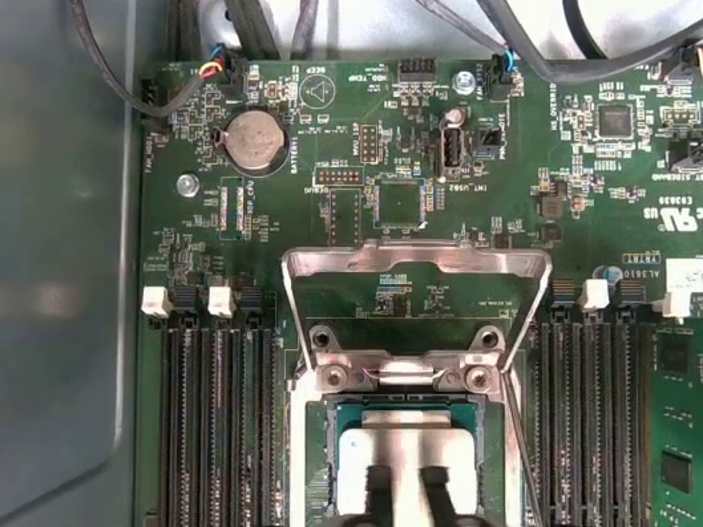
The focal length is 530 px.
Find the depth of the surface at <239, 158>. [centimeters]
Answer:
17.8 centimeters
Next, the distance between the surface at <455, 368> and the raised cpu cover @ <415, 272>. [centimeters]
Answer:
3.4 centimeters
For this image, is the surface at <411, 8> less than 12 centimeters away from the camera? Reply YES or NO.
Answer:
NO
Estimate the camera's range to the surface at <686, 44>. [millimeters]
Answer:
169 millimeters
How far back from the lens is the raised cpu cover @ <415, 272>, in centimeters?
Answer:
17.6 centimeters
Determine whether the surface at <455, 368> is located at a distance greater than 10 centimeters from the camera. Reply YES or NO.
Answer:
YES
